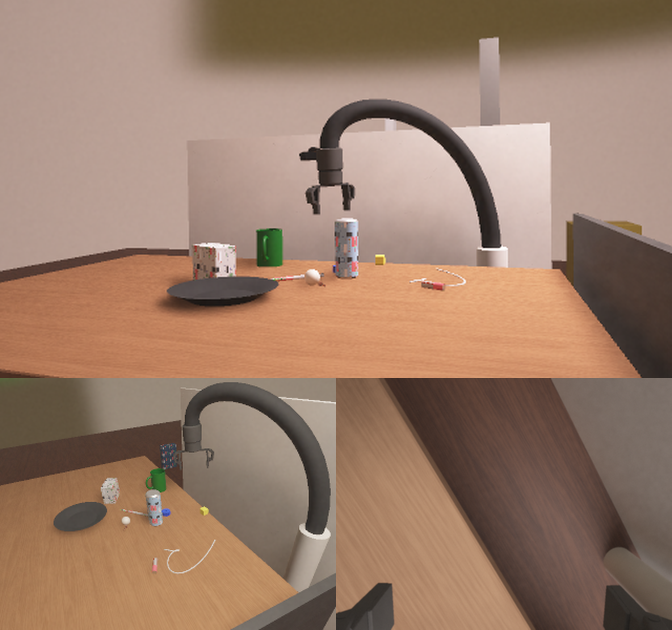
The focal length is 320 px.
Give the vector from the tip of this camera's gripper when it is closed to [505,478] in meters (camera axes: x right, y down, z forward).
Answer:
(0.006, -0.123, 0.749)

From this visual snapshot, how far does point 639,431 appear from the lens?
55.7 centimetres

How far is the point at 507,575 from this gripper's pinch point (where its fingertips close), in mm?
819

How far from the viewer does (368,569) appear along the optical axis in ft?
0.969

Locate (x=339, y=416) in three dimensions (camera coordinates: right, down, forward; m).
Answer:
(-0.137, -0.073, 0.270)

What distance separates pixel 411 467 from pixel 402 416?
0.045 meters

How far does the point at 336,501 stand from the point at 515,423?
0.666m

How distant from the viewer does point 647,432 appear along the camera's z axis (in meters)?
0.534

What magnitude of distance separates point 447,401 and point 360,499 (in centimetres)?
64.2

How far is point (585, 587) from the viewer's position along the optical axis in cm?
98.8

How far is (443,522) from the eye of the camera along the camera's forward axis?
29.2 centimetres

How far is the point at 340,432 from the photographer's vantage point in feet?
0.893

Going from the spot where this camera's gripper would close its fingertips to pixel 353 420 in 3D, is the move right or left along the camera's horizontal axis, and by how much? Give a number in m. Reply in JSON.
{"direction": "left", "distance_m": 0.124}

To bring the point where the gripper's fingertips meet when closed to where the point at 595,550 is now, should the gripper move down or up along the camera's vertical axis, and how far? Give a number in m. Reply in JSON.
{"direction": "down", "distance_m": 0.089}

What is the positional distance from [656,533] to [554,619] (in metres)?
0.436

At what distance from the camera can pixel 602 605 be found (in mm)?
1002

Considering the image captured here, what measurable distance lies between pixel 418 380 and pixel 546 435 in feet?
1.225

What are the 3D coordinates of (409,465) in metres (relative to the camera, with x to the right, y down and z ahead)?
(-0.082, -0.034, 0.280)

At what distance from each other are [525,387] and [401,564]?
27.51 inches

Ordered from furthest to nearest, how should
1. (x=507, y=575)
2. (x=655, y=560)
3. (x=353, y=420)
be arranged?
(x=507, y=575)
(x=655, y=560)
(x=353, y=420)

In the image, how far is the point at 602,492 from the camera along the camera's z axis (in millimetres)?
937

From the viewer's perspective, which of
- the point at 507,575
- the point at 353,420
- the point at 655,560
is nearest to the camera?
the point at 353,420

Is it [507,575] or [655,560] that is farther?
[507,575]

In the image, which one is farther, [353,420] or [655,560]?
[655,560]

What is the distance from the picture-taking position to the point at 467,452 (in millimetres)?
892

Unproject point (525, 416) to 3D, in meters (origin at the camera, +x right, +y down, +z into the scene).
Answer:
(0.058, -0.241, 0.883)

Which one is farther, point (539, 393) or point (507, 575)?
point (507, 575)
